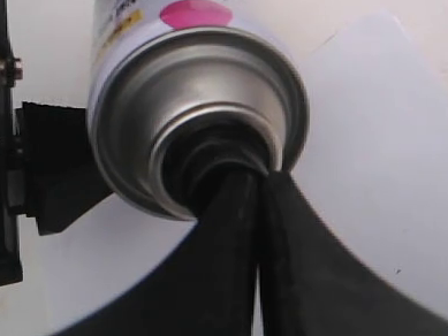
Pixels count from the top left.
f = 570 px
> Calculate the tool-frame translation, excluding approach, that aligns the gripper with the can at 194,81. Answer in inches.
0.6 in to the left; 1.1 in up.
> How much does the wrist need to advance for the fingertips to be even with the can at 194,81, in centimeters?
2.6 cm.
